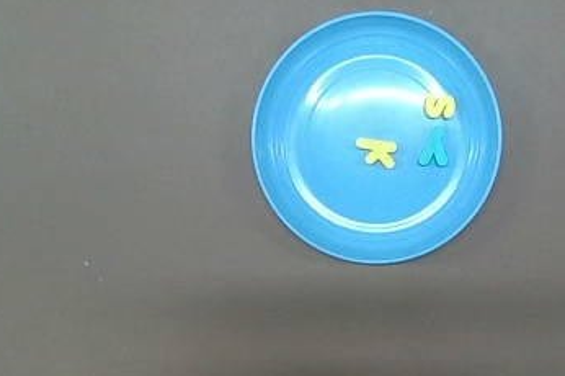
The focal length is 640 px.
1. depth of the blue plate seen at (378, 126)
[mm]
approx. 515 millimeters
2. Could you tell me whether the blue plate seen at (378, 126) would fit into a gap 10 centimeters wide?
no
